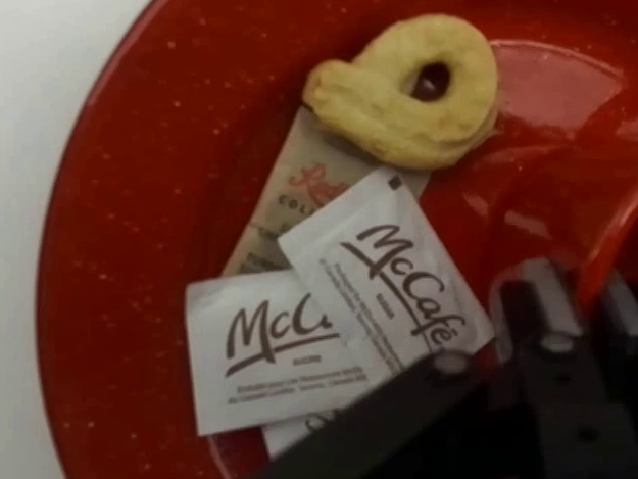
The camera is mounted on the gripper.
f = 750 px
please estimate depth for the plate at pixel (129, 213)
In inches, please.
The plate at pixel (129, 213) sits about 8.0 inches away.
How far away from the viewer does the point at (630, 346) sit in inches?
Approximately 5.1 inches.
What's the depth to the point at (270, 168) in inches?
Maybe 8.7 inches.
